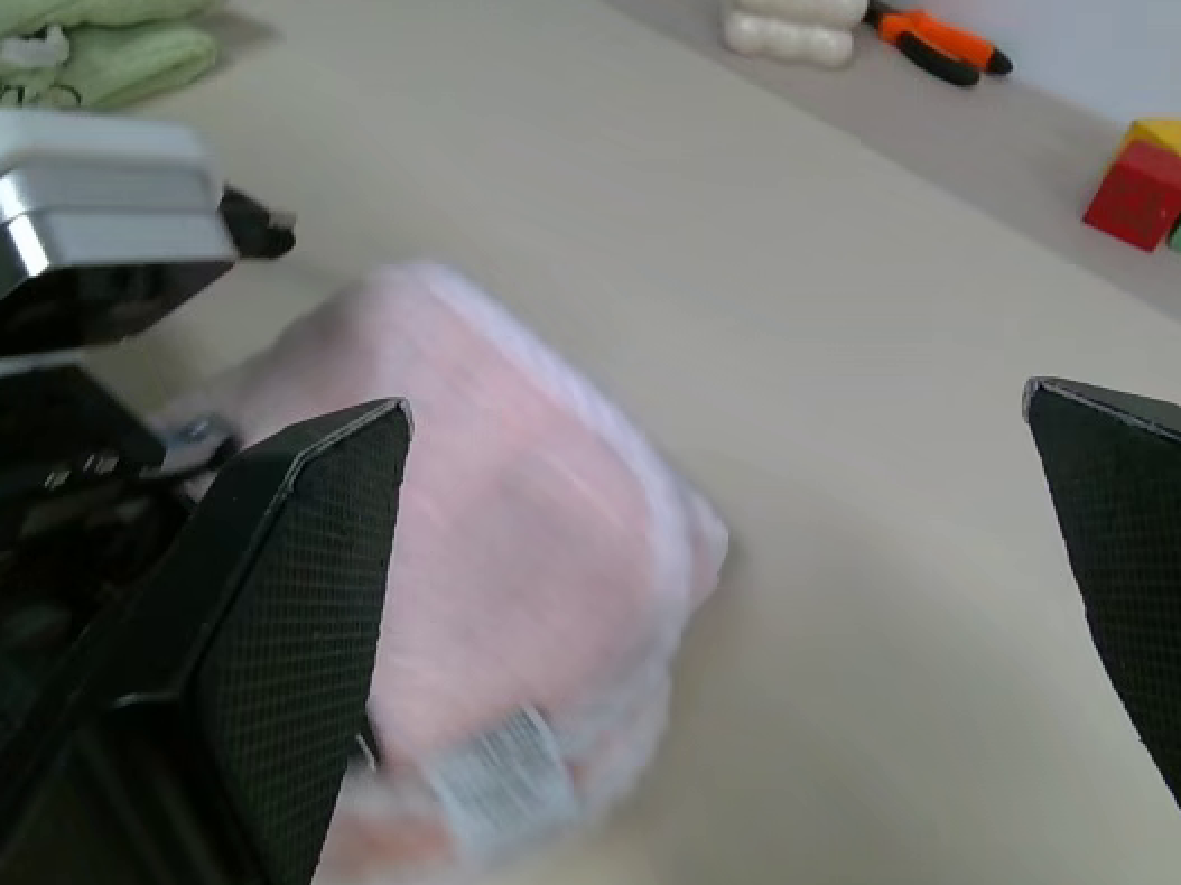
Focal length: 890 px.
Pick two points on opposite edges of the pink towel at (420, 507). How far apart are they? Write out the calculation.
Real size ≈ 14.0 cm
Opposite edges: (317, 311), (583, 819)
Size in the image = √((583 - 317)² + (819 - 311)²) = 573 px
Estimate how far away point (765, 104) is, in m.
0.530
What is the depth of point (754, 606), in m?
0.250
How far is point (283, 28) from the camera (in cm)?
49.4
